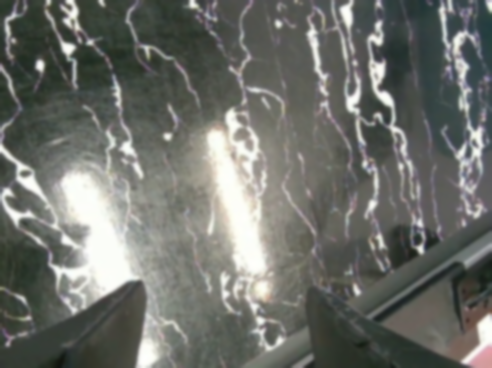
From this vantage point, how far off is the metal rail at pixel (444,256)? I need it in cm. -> 49
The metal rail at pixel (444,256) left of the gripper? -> no
